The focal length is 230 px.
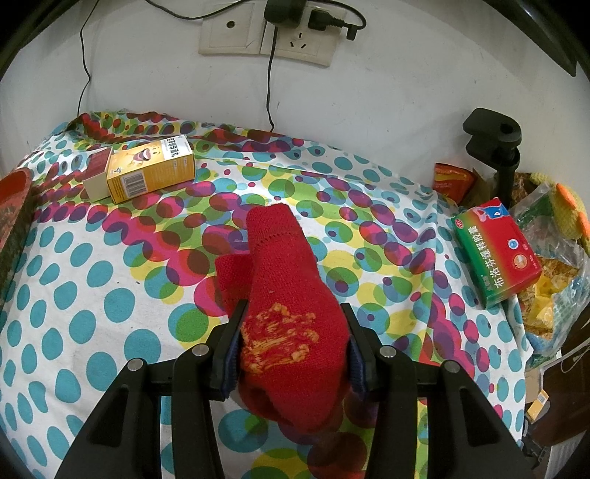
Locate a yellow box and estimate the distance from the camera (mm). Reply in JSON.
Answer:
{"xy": [155, 170], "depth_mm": 165}

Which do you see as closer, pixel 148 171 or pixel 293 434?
pixel 293 434

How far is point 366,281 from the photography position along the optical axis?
160mm

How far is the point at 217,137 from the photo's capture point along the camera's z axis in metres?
0.256

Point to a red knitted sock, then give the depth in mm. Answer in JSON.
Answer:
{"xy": [291, 295], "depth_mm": 86}

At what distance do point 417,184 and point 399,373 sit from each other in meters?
0.296

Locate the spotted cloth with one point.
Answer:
(92, 295)

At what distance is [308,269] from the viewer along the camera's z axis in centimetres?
9.9

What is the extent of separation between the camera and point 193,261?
0.144m

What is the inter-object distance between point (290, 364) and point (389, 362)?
35 mm

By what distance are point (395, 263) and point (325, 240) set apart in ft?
0.206

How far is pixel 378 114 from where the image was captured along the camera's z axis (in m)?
0.237

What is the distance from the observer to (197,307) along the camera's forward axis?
0.406 feet

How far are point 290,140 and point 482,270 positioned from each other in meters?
0.273

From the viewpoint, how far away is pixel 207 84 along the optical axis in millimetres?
230

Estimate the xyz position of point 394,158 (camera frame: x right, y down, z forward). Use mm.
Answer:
(142, -129, 279)

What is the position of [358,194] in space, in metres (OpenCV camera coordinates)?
(0.068, -0.060, 0.230)

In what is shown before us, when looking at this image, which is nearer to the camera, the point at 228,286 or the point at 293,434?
the point at 293,434

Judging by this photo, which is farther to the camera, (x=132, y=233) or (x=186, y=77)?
(x=186, y=77)

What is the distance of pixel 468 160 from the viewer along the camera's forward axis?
246 mm

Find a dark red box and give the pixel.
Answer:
[97,173]
